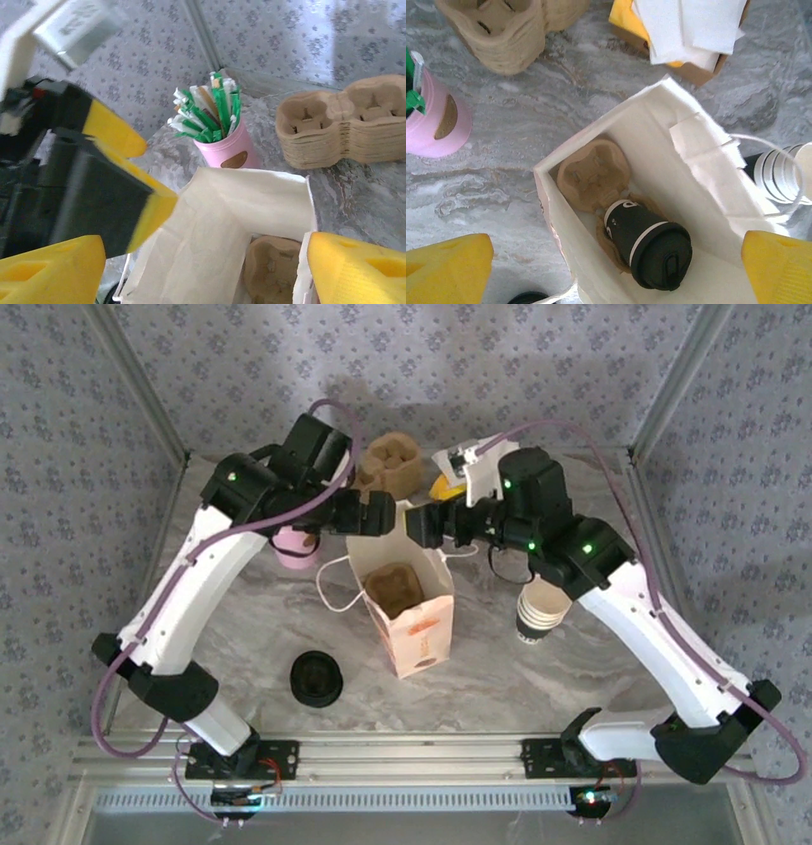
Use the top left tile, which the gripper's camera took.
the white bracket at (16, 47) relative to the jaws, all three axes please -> Roughly 0.09 meters left, 0.07 meters up and 0.06 meters forward.
